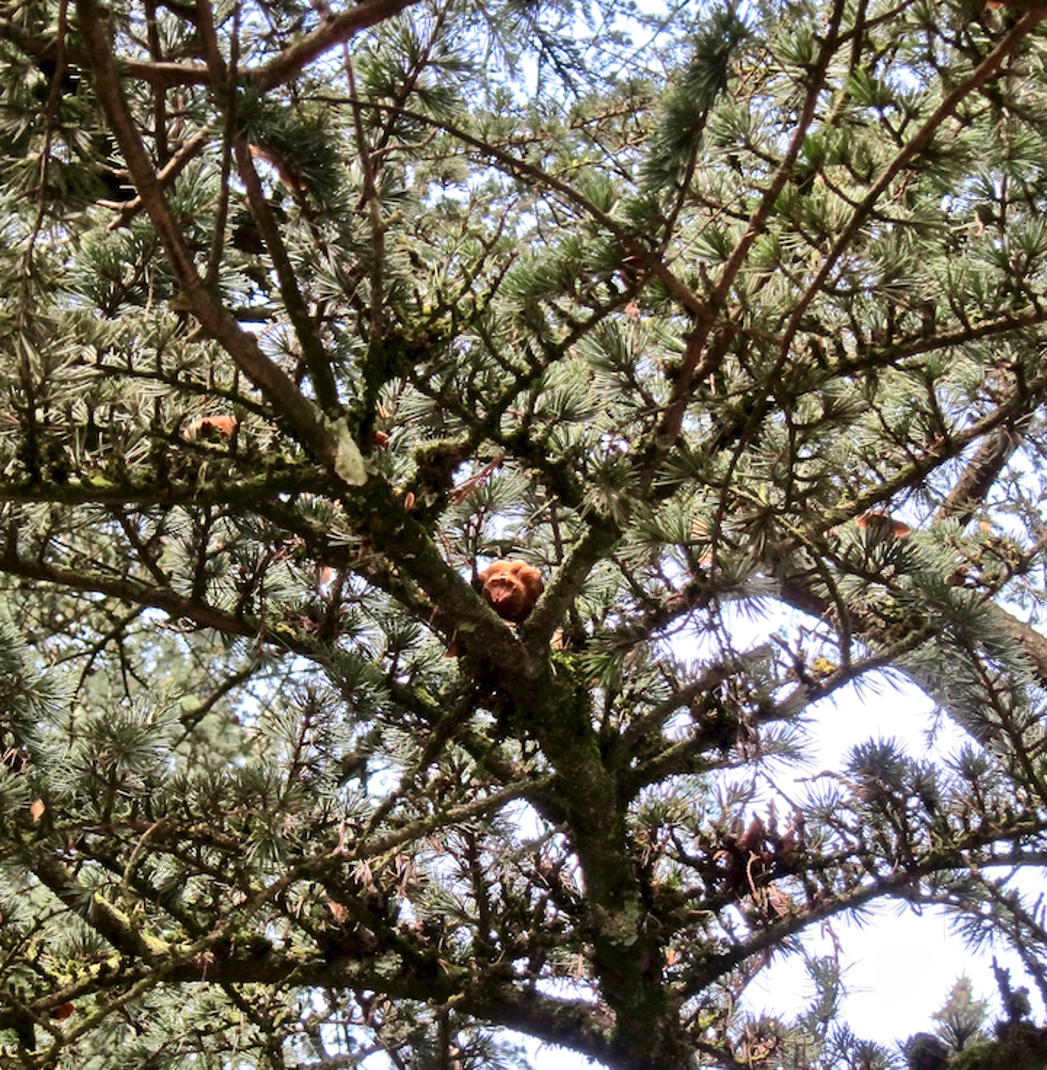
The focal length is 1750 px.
(1) Along the viewing direction, how far away is the orange pine cone at (511, 589)? A rough figure will do.
Solution: 5 feet from the camera.
(2) Wider than 0.3 feet? I mean the orange pine cone at (511, 589).
Solution: Nope
